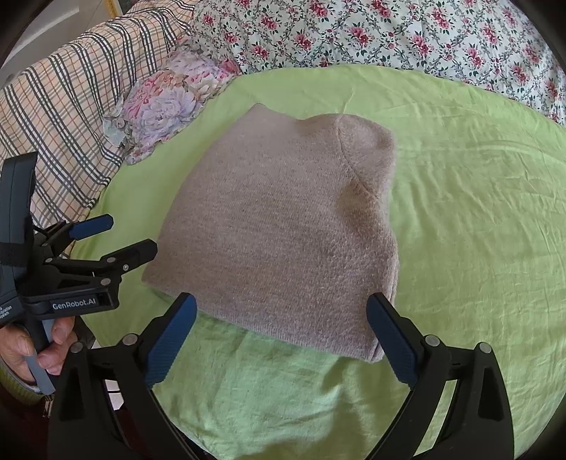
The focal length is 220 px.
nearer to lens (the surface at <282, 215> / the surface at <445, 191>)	surface at <282, 215>
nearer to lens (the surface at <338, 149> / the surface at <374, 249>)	surface at <374, 249>
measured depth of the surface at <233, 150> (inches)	8.8
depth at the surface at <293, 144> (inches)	8.6
